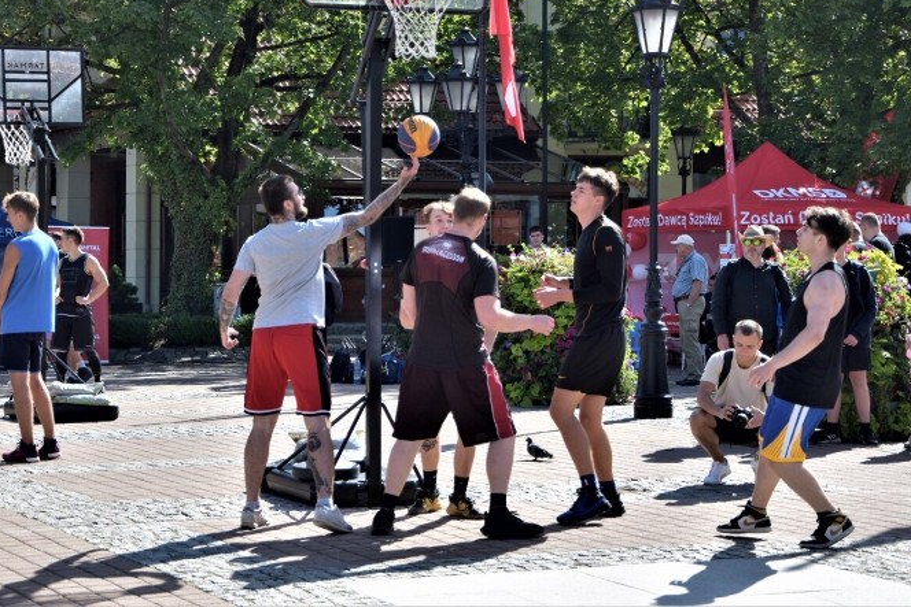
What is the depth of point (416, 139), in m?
9.094
